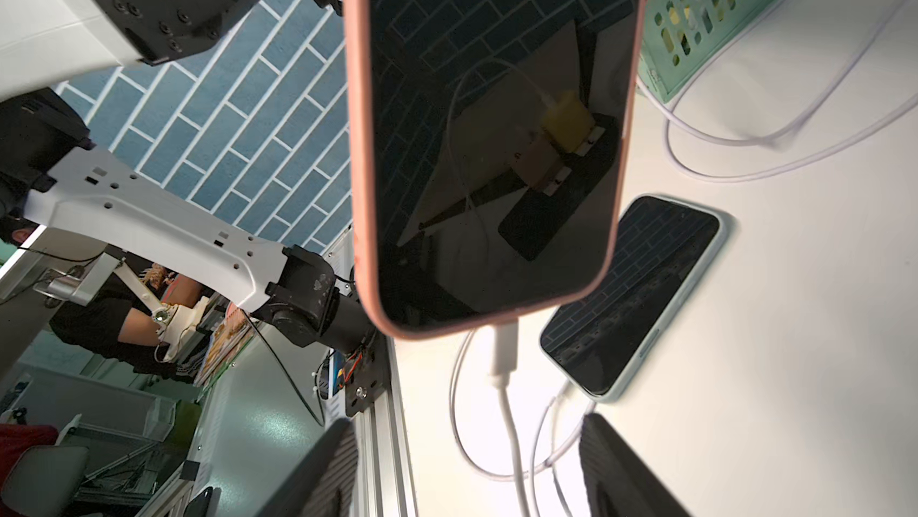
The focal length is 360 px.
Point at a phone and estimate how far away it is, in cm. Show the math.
Location: (599, 336)
Endpoints: (570, 378), (690, 203)
Size in pixels = √((690 − 570)² + (378 − 203)²) = 212 px
Actual size ≈ 15.1 cm
Depth = focal length × actual size ÷ size in pixels = 360 × 15.1 ÷ 212 = 25.6 cm
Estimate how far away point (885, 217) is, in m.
0.203
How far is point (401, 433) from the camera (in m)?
0.367
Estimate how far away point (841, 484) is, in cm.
16.6
